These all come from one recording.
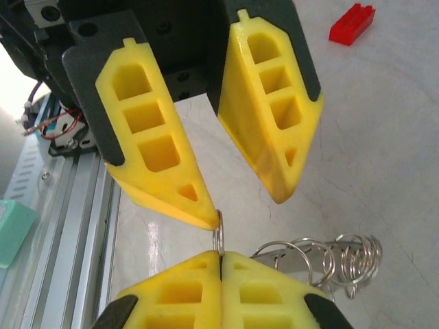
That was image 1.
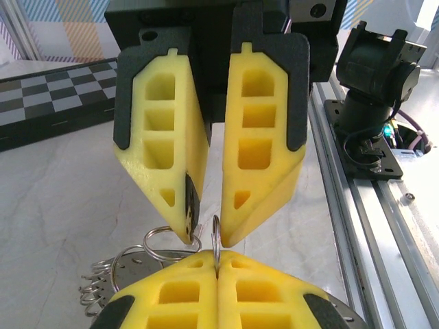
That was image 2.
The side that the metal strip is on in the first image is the left.
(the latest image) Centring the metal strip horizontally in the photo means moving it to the left.
